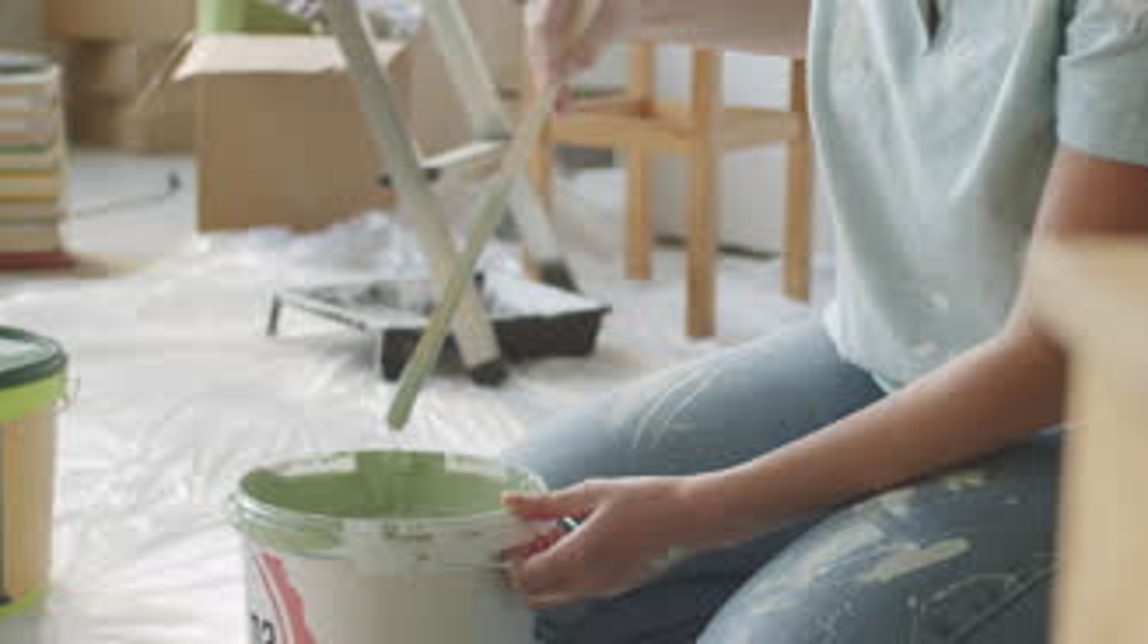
Please tell me the depth of the paint-splattered jeans located at [827, 610] as seen from the camera. I need it in feet. Return JSON.
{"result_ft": 7.5}

Camera distance of the small paint tray located at [414, 299]? I need it in feet. Return JSON.
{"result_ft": 13.2}

If you stretched a string from the cardboard box located at [295, 131] straight to the small paint tray located at [414, 299], how long would it be? I need it in feet. Return JSON.
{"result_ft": 2.4}

Can you estimate how far point [890, 19] is from point [257, 96]? I need it in feet. Return JSON.
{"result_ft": 7.4}

please estimate depth for the cardboard box located at [295, 131]
I need it in feet. Return JSON.
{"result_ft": 15.3}

What's the camera depth reading for the bucket rim located at [369, 526]? I need it in feet. Return JSON.
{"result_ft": 7.7}

From the viewpoint of this shot, is point [890, 19] under 10 ft away? Return JSON.
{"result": true}

Find out if the white paint bucket located at [379, 589] is farther than 10 ft from the camera
Return JSON.
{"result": false}

